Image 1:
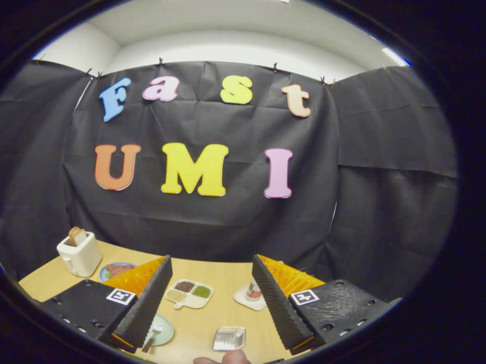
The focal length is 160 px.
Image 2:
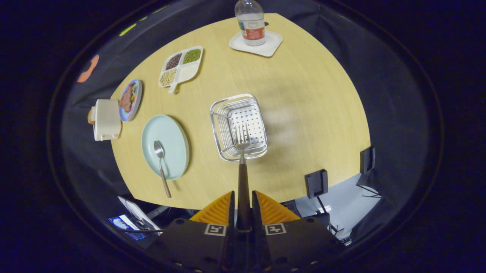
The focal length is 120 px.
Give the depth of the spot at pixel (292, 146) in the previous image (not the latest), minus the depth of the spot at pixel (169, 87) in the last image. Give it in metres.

0.597 metres

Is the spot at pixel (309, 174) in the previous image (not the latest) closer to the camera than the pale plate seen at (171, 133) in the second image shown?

nope

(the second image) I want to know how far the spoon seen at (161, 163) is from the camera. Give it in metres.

0.311 metres

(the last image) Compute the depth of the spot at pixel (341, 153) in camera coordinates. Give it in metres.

0.235 metres

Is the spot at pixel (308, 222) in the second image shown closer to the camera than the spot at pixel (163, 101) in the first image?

yep

